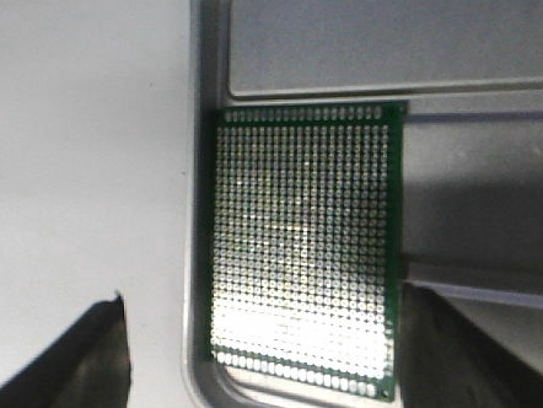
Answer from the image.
**Question:** Judge whether pixel (396, 21) lies more than 0.27 m away from the camera.
A: No B: Yes
**Answer:** A: No

**Question:** Which object lies further away from the lens, pixel (318, 41) or pixel (116, 138)?
A: pixel (116, 138) B: pixel (318, 41)
**Answer:** A: pixel (116, 138)

**Question:** What's farther from the viewpoint: pixel (27, 74) or pixel (205, 365)?
A: pixel (205, 365) B: pixel (27, 74)
**Answer:** B: pixel (27, 74)

**Question:** I want to know how far pixel (39, 10) is from the camera.
A: 0.463 m B: 1.895 m C: 0.936 m D: 0.229 m
**Answer:** D: 0.229 m

**Question:** 0.4 m: is pixel (492, 149) farther than that from the camera?
A: No B: Yes
**Answer:** A: No

